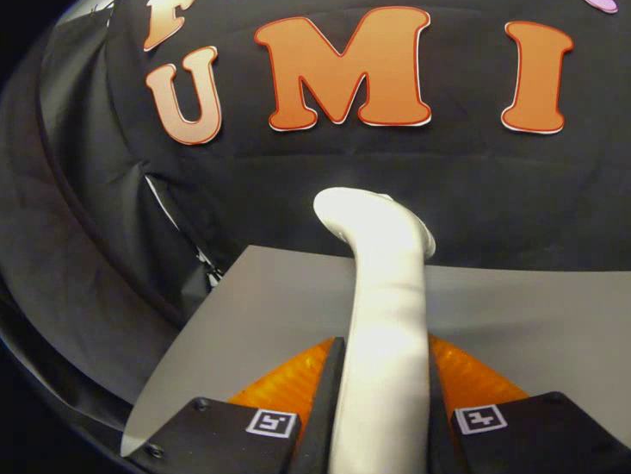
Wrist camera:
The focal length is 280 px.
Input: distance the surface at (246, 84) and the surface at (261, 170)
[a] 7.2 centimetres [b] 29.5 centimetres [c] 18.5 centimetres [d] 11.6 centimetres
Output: b
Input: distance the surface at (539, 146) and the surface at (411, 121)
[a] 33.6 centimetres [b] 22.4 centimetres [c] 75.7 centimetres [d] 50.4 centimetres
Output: a
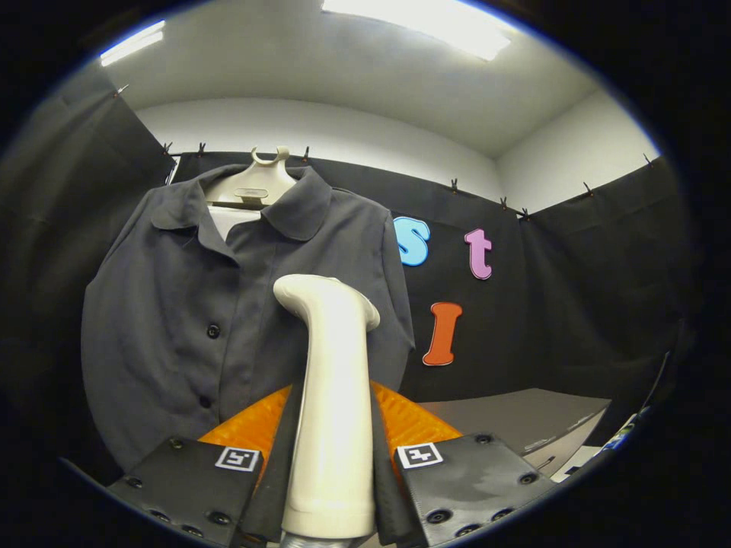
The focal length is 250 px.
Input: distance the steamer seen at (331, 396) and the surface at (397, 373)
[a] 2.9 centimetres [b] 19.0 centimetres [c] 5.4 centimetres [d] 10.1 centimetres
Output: b
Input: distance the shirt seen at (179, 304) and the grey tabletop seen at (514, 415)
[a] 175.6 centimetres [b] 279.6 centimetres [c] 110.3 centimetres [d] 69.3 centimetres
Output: d
